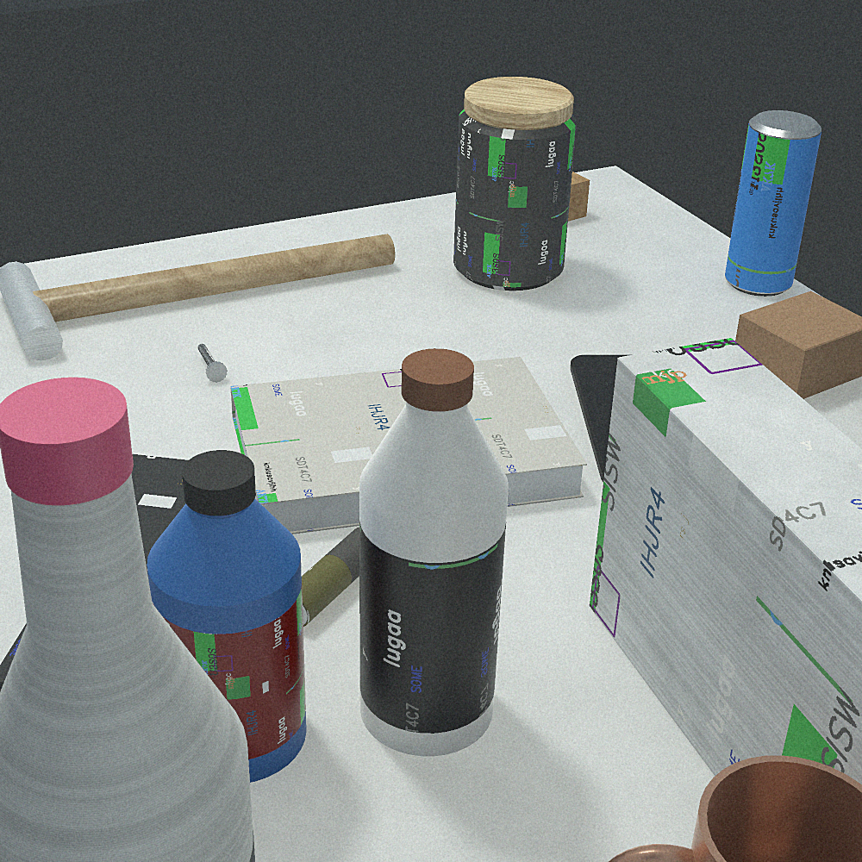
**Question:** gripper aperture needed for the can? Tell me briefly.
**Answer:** About 5.2 cm.

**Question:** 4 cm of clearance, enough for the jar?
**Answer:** no

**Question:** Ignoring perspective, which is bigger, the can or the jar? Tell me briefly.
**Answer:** The jar, I'd say.

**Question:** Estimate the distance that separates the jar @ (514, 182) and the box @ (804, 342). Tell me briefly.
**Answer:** 24.4 cm or so.

